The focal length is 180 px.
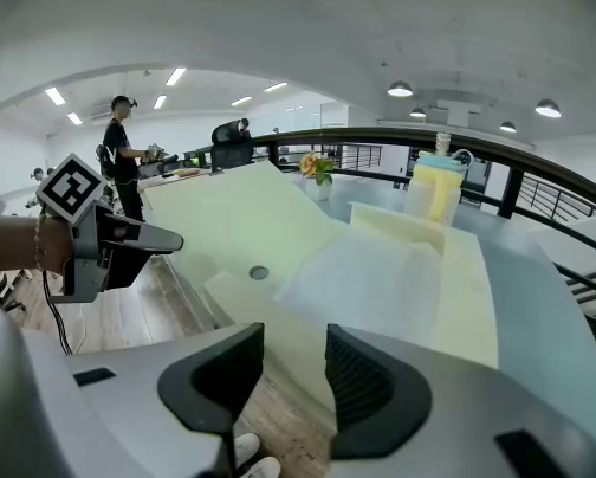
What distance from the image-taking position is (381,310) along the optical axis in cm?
18.3

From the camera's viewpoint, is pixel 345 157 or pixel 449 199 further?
pixel 345 157

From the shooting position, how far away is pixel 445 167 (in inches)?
10.86

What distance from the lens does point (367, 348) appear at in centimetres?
7.2

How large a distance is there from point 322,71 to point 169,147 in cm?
460.4

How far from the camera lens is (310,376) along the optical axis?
0.105m

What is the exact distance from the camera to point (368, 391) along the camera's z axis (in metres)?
0.061

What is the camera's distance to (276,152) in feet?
4.078

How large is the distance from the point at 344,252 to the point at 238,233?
18.1 centimetres

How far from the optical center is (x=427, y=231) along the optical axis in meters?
0.267

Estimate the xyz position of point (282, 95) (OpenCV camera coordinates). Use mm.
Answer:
(-512, -4575, 4756)

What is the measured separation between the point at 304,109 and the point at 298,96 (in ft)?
1.504

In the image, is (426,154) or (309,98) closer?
(426,154)

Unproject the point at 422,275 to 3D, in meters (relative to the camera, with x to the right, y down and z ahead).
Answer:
(0.179, 0.052, 0.224)

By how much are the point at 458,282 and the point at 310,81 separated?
4255 millimetres

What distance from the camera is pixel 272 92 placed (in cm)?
474.2

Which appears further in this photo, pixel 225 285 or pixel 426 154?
pixel 426 154

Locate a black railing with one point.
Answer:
(511, 192)
